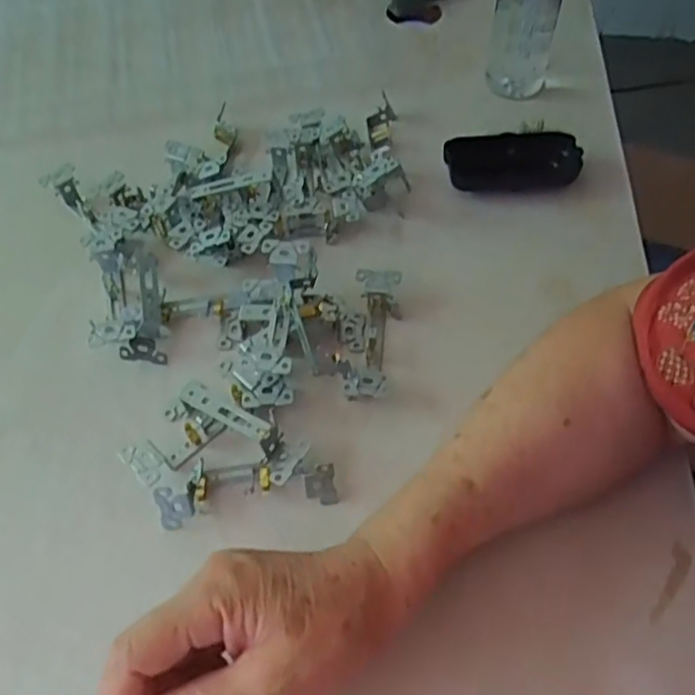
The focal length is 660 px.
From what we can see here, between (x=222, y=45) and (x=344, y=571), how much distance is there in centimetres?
54.8

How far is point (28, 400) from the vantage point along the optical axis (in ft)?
1.441

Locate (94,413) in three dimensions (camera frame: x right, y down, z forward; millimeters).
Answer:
(-167, 44, 432)

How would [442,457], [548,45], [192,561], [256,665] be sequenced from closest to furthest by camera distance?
[256,665], [442,457], [192,561], [548,45]

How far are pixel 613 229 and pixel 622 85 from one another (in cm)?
207.9

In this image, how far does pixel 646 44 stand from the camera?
2.408m

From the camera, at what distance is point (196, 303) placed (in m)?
0.483

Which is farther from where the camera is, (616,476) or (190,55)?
(190,55)

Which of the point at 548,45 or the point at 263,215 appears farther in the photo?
the point at 548,45

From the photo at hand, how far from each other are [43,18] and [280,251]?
1.507 feet

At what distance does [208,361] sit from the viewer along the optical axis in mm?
463

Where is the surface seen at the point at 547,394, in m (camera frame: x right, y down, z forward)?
(0.109, 0.026, 0.358)

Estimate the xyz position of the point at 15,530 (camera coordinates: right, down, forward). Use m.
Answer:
(-0.201, 0.111, 0.397)

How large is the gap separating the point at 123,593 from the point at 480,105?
521 mm

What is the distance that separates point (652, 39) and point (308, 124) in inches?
93.68

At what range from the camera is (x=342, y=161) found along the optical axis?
57.2 centimetres

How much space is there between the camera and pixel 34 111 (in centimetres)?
61.6

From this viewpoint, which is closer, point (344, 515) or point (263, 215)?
point (344, 515)

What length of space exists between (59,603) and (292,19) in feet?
1.903

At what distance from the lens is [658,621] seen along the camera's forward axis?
36.4cm

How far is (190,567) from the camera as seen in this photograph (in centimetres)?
39.0

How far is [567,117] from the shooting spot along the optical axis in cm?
60.6

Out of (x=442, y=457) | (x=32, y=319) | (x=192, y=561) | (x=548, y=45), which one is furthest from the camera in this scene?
(x=548, y=45)
